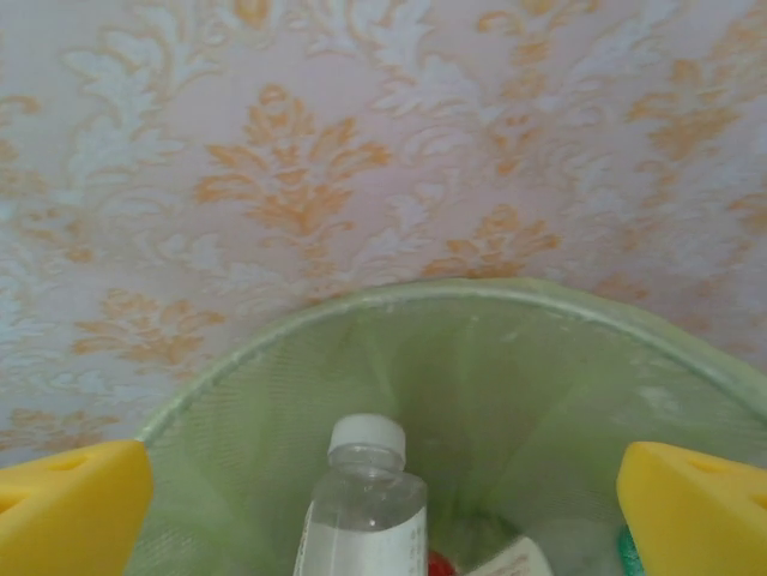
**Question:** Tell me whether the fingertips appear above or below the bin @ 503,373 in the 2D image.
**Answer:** Below

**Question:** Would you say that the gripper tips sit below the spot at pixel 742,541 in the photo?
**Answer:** No

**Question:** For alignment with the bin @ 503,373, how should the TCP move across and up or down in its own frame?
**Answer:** Right: 55 mm, then down: 57 mm

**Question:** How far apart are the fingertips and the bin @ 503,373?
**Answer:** Approx. 135 mm

